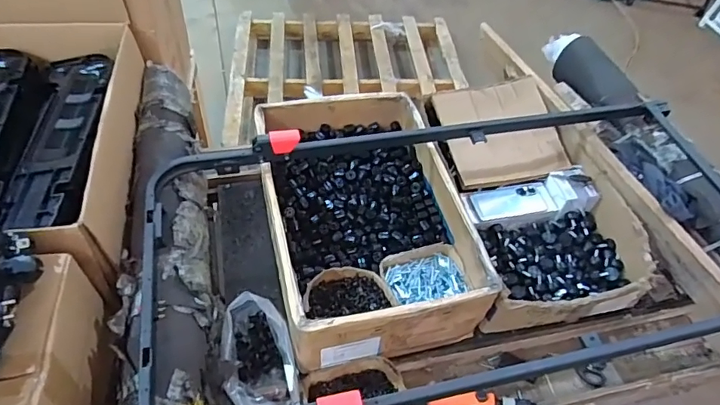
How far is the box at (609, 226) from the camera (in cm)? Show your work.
Endpoints: (597, 171), (485, 332)
Actual size ~ 39.5 cm
Size in pixels = sqrt((597 - 485)**2 + (332 - 171)**2) = 196 px
Focal length ~ 490 px
Distance from the camera = focal length * actual size / size in pixels = 490 * 39.5 / 196 = 98.8 cm
